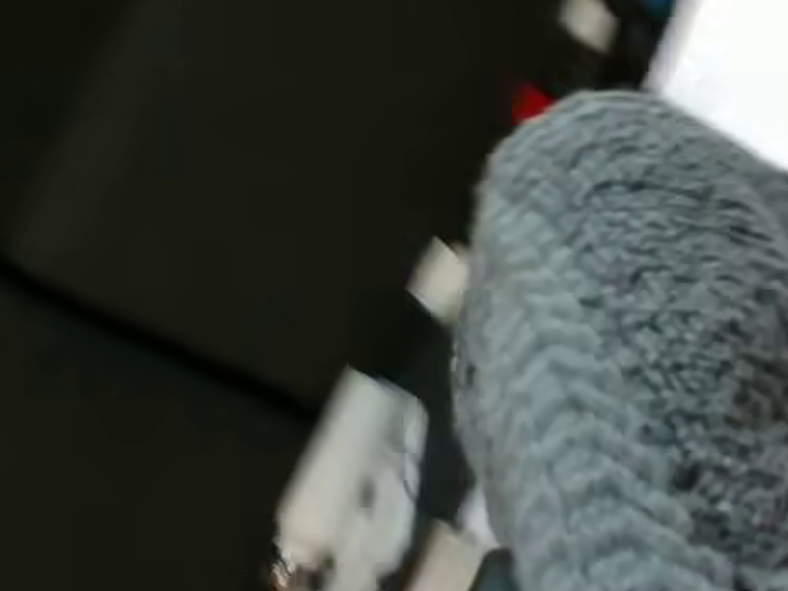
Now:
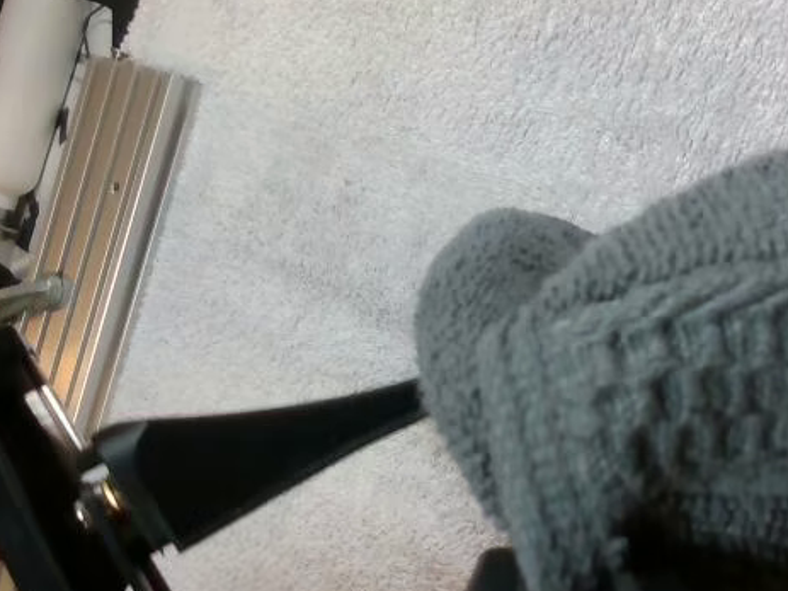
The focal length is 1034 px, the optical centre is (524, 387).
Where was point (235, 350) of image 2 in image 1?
out of view
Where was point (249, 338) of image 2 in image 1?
out of view
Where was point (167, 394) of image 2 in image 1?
out of view
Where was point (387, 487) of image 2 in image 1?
out of view
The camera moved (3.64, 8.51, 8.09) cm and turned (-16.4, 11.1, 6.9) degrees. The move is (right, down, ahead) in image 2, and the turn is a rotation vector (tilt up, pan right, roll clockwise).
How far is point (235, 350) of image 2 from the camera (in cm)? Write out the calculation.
Match in image 1: out of view, so can't triangulate
Depth ≈ 46.7 cm
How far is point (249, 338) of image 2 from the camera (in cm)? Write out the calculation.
Match in image 1: out of view, so can't triangulate
Depth ≈ 46.2 cm
